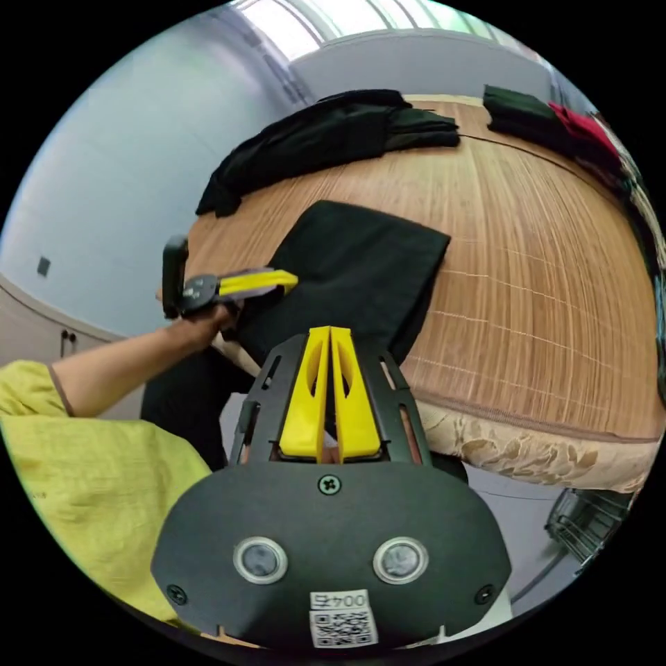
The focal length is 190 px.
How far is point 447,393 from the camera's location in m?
0.210

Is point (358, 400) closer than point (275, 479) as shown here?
No

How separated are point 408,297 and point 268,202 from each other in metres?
0.549

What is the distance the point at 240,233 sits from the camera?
49.8cm

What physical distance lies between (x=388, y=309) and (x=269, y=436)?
0.208 meters

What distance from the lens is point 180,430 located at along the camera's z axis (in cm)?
32.9

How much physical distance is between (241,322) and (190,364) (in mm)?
239

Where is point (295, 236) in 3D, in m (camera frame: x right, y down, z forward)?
(-0.072, -0.202, 0.345)

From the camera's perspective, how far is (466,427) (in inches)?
7.44

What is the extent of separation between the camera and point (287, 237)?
35.4 centimetres

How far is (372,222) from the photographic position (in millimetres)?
282

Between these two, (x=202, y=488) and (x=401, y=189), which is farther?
(x=401, y=189)

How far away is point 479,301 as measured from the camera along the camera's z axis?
0.730 feet

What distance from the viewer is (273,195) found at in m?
0.496

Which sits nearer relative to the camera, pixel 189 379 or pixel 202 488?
pixel 202 488

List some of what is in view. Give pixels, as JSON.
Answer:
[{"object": "bed", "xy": [527, 291]}]

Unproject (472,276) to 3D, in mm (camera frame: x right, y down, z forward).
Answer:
(209, -94, 235)

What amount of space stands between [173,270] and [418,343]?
36.0 cm
